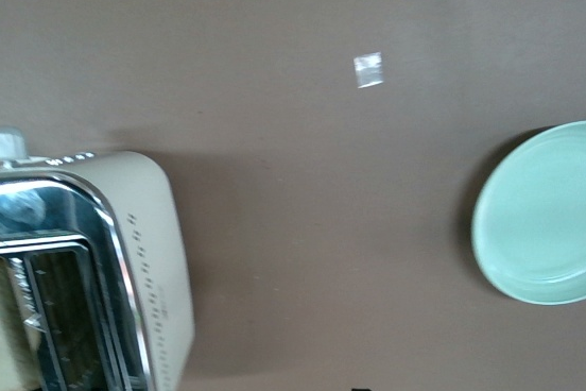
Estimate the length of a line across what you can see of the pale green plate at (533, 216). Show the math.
Physical size ≈ 18.3 cm
Opposite edges: (532, 138), (532, 302)
Size in the image = 302 − 138 = 164 px
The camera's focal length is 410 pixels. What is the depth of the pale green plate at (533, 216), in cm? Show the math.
Depth = focal length × physical size ÷ size in the image = 410 × 18.3 ÷ 164 = 45.8 cm
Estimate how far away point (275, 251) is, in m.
0.471
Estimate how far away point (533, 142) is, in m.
0.412
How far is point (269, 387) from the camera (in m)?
0.525
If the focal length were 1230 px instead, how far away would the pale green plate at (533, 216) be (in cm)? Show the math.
Depth = focal length × physical size ÷ size in the image = 1230 × 18.3 ÷ 164 = 137.2 cm
